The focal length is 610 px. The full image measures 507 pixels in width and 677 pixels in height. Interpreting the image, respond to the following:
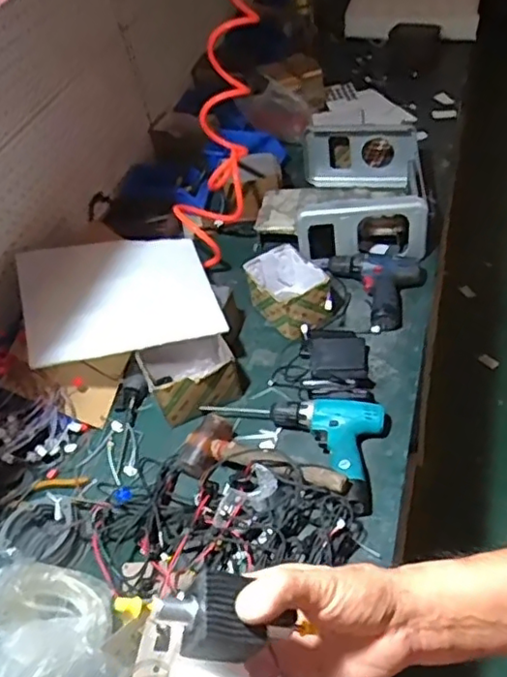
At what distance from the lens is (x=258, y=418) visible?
1.018m

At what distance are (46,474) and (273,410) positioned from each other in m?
0.374

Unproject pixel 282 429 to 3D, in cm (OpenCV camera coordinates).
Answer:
(4.9, 15.2, 99.6)

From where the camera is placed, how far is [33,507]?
2.948 feet

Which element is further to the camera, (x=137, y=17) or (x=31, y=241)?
(x=137, y=17)

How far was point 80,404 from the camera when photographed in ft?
3.475

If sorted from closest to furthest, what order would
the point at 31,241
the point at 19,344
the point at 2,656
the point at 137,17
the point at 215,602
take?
the point at 215,602, the point at 2,656, the point at 19,344, the point at 31,241, the point at 137,17

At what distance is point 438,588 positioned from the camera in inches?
14.91

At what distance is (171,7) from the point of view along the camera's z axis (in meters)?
1.476

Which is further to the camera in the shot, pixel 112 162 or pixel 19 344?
pixel 112 162

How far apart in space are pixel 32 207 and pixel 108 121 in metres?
0.334

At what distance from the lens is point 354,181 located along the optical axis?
146.4 cm

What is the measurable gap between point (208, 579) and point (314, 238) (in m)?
0.940

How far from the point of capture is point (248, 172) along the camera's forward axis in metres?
1.482

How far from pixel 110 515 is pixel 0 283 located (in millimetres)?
489

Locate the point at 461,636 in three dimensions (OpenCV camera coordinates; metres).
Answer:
(0.138, 0.198, 0.372)

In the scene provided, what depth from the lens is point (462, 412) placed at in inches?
71.76

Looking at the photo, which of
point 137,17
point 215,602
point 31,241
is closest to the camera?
point 215,602

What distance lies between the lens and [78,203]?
4.500 ft

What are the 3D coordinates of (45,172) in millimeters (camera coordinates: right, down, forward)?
(-386, -307, 1263)

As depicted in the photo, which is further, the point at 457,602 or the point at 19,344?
the point at 19,344

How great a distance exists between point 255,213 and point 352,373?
1.646 ft

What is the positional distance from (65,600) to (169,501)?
20.2 centimetres
